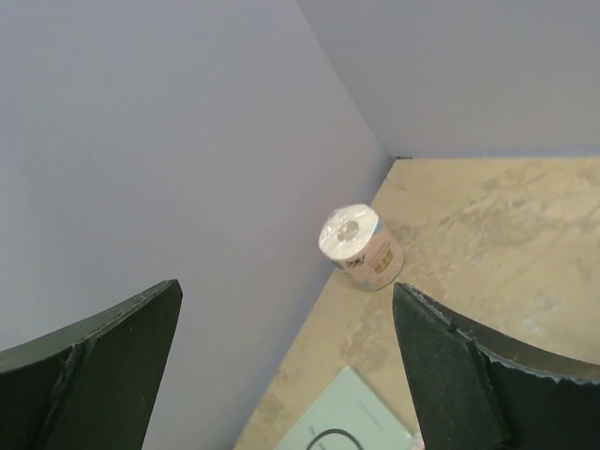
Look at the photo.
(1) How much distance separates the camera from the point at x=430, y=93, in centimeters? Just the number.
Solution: 61.7
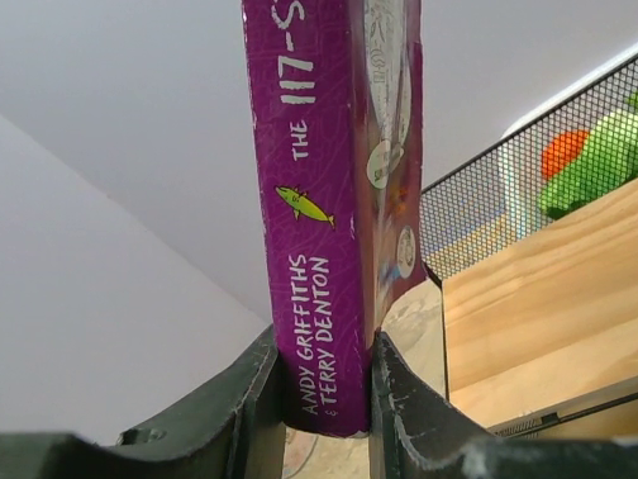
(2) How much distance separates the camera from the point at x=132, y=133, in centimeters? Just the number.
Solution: 74.6
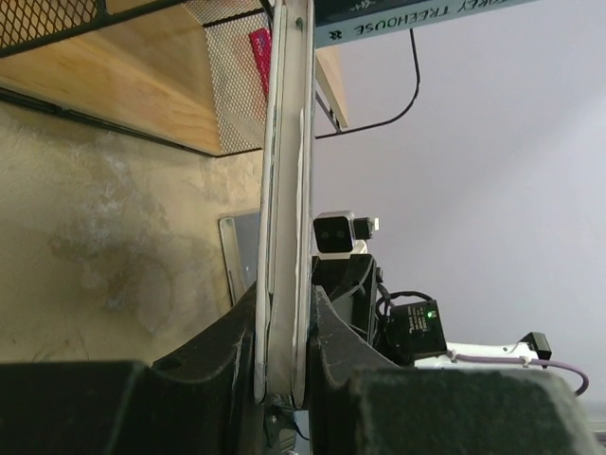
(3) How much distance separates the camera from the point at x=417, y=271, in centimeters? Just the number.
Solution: 81.2
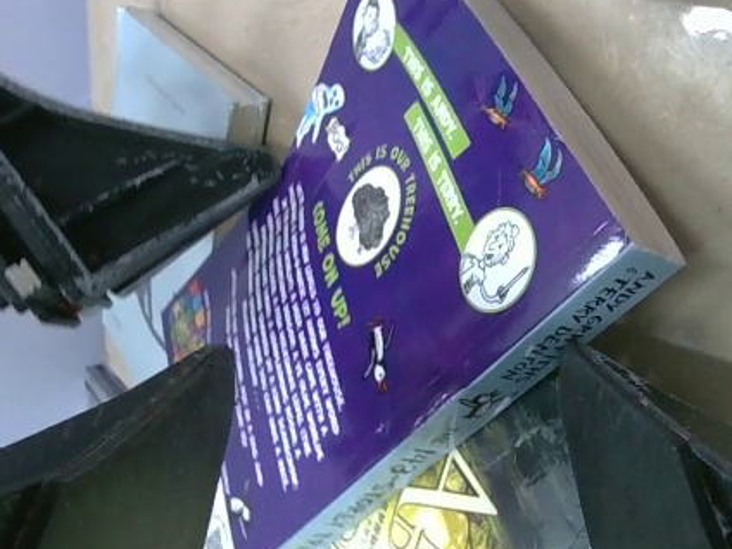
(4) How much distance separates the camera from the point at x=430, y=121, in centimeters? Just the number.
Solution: 17.7
